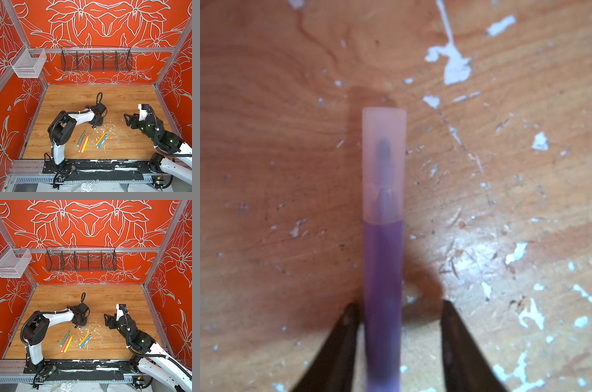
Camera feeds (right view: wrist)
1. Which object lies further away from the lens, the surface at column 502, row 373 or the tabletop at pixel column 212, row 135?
The surface at column 502, row 373
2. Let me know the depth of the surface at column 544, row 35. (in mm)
Roughly 79 millimeters
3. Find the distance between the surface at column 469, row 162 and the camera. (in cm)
Roughly 8.7 centimeters
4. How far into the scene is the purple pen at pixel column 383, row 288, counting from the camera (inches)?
Roughly 3.3 inches
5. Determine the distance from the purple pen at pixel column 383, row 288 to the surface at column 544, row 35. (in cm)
Roughly 10.6 centimeters
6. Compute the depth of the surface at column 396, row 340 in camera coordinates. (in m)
Roughly 0.093 meters
